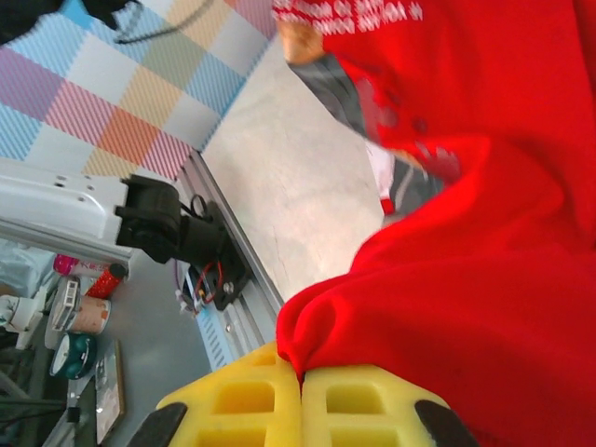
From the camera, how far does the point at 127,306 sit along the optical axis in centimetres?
71.5

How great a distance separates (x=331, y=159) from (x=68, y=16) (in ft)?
1.617

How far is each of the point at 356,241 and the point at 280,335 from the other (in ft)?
0.888

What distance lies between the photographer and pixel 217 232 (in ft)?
1.657

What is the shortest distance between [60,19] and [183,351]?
1.777ft

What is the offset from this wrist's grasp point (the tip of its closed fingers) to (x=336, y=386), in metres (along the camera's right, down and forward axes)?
(0.007, -0.004, -0.022)

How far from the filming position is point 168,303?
0.589m

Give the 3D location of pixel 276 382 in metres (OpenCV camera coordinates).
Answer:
(-0.003, 0.030, 0.071)

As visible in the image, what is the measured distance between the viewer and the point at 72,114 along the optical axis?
24.99 inches

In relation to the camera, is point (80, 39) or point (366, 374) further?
point (80, 39)

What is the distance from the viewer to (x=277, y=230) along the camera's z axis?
44.2 cm

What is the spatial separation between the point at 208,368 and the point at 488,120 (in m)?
0.395

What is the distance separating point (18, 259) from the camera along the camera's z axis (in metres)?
1.360

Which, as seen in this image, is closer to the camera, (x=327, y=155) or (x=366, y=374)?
(x=366, y=374)

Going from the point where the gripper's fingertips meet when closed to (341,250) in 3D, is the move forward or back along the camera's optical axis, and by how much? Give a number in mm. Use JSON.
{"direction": "forward", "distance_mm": 262}

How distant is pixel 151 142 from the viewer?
719 millimetres

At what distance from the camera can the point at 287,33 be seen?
29.3cm

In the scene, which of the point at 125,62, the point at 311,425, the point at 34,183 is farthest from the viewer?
the point at 125,62

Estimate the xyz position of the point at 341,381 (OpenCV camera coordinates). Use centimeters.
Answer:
(0.9, 3.1, 7.1)

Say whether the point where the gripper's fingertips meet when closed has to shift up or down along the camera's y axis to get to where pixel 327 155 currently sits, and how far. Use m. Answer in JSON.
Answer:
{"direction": "up", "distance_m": 0.115}

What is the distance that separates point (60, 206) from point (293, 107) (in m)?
0.317

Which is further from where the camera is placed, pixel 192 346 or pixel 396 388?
pixel 192 346

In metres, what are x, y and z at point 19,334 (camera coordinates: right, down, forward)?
(-0.897, 0.360, 1.183)

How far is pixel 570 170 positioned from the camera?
0.702ft

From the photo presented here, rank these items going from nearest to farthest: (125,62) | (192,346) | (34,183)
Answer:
(34,183)
(192,346)
(125,62)

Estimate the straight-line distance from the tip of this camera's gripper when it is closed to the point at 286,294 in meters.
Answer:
0.299

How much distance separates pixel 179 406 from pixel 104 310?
819mm
